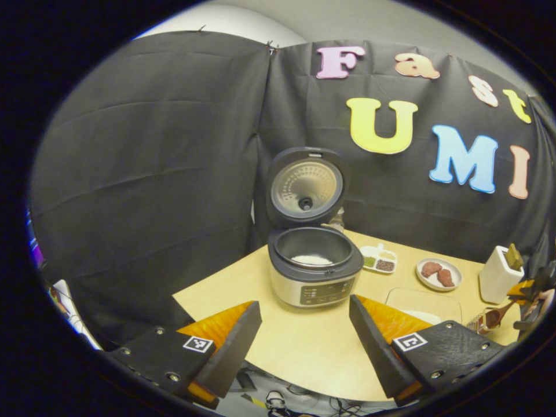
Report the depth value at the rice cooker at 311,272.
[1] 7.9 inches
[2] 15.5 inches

2

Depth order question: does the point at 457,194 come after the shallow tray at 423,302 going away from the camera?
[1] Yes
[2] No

1

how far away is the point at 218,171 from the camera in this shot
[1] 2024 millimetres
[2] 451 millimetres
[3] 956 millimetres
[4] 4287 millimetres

3

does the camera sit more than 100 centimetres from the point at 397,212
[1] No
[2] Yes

1

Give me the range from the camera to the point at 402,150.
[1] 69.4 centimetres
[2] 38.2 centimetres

1

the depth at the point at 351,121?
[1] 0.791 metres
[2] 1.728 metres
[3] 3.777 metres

1

